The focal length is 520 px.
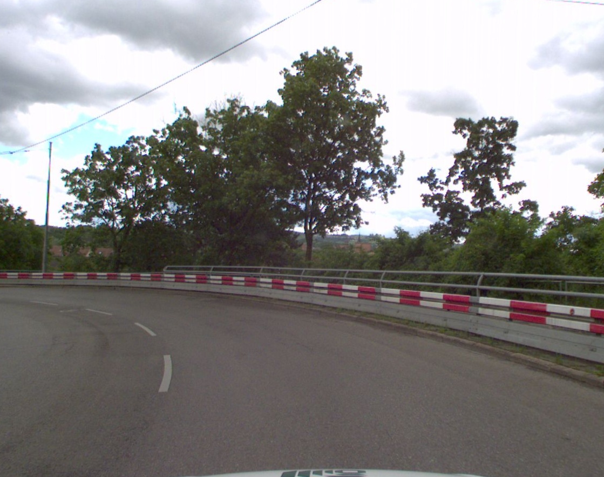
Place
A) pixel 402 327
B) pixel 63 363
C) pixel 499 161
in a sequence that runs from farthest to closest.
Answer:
pixel 499 161 → pixel 402 327 → pixel 63 363

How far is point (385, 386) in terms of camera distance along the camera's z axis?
21.1 ft

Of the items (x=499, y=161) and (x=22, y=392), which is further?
(x=499, y=161)

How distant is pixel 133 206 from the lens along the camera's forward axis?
31.0 meters

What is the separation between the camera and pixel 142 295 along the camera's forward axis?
82.5 feet

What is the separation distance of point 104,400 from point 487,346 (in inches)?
233

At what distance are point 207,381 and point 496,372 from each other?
3.98 m

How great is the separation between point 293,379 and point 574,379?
3573 millimetres

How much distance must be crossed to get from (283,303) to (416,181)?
424 inches

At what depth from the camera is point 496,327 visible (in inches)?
358

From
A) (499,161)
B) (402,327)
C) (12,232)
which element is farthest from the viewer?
(12,232)

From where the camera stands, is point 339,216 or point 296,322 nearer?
point 296,322

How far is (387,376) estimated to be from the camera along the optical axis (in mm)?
6912

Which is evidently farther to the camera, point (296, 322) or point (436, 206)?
point (436, 206)

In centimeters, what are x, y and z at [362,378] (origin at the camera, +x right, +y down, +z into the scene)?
(82, 185, 687)

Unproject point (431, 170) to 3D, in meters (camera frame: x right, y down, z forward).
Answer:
(6.16, -3.18, 24.97)

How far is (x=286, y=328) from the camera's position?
1256cm

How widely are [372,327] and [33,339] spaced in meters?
8.32

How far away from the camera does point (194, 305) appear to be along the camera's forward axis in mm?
19759

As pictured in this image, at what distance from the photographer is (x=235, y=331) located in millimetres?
12519

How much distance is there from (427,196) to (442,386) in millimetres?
19627

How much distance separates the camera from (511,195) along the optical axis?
2441 centimetres

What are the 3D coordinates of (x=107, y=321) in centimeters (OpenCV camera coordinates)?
(-591, 252, 1594)
